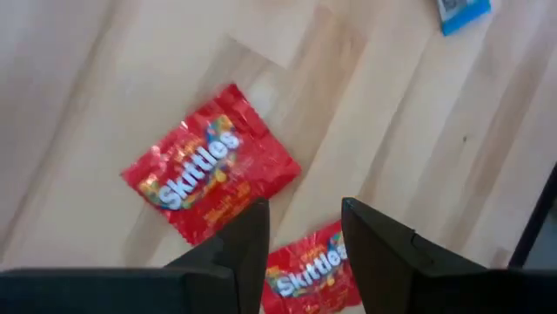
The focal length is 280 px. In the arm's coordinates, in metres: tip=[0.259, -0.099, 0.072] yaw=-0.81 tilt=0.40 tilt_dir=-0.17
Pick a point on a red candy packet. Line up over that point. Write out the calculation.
Red candy packet: pixel (219, 164)
Where the gripper would land: (261, 178)
Gap right in the picture ~ -0.026 m
Gap up in the picture ~ 0.010 m
Picture right, in the arm's axes = (cos(yaw), sin(yaw)) = (cos(-0.81), sin(-0.81)) = (0.689, -0.724)
Picture up, in the arm's axes = (-sin(yaw), cos(yaw)) = (0.724, 0.689)
Move = gap right * picture right + gap up * picture up = -0.026 * (0.689, -0.724) + 0.010 * (0.724, 0.689) = (-0.011, 0.026) m
Target = tip + move = (0.259, -0.099) + (-0.011, 0.026) = (0.248, -0.073) m
Distance to move = sqrt((-0.011)**2 + 0.026**2) = 0.028 m
Lined up before the move (within 0.02 m)? 0.028 >= 0.02, so no
